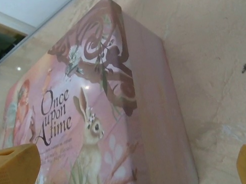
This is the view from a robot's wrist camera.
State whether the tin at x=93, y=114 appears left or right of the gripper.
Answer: Left.
